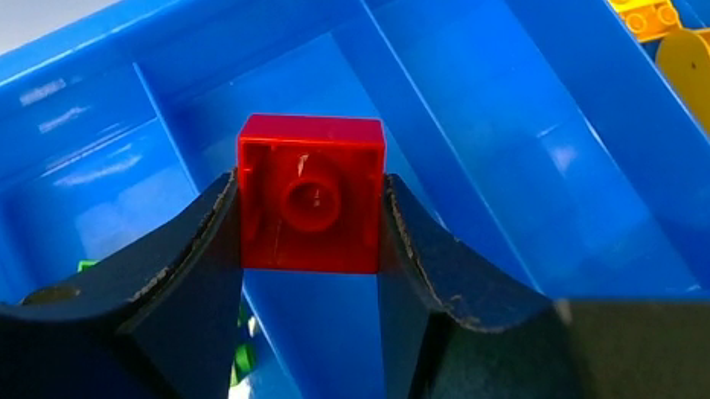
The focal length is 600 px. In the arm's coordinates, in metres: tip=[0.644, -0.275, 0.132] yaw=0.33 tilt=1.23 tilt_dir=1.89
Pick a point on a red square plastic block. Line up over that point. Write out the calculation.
Red square plastic block: pixel (310, 169)
Spot straight below the gripper: (312, 184)
Offset right in the picture ≈ -0.001 m
Offset up in the picture ≈ -0.003 m
Picture right, in the arm's axes = (cos(yaw), sin(yaw)) = (cos(0.33), sin(0.33)) = (0.946, 0.324)
Picture up, in the arm's axes = (-sin(yaw), cos(yaw)) = (-0.324, 0.946)
Move = offset right × picture right + offset up × picture up = -0.001 × (0.946, 0.324) + (-0.003) × (-0.324, 0.946) = (0.000, -0.003) m
New position = tip + move = (0.644, -0.275) + (0.000, -0.003) = (0.644, -0.278) m
Length of the move = √(0.000² + (-0.003)²) = 0.003 m
Lined up before moving (within 0.02 m)? 0.003 < 0.02, so yes
